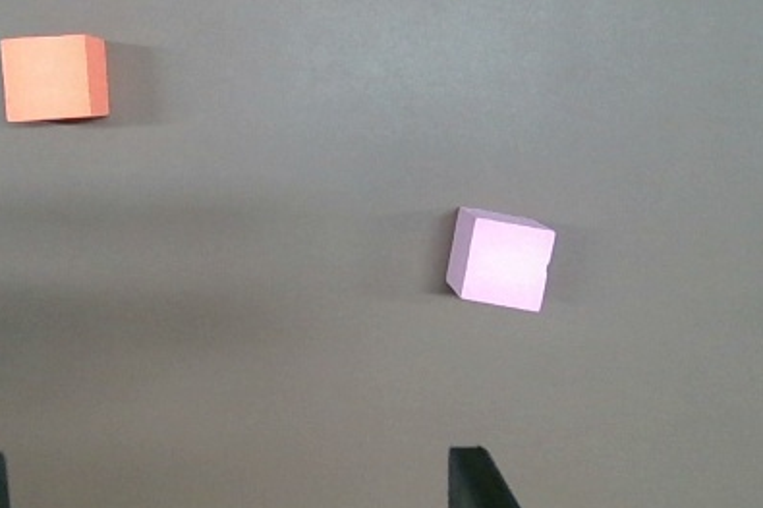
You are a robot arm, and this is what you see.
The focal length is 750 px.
Which direction and how far sideways to align the fingertips with the orange block at (55, 76) (mm)? A rough figure will do. Use signs: + is right.
=> -148
What is the projected distance from the fingertips to the orange block at (55, 76) along the approach direction (mm)? A rough figure will do.
=> 387
How far must the jaws travel forward to reach the level of the pink block at (501, 252) (mm)? A rough figure will do.
=> 376
what sideways move puts the gripper in line with the pink block at (501, 252) (mm)? A rough figure will do. Count right as positive.
=> +174
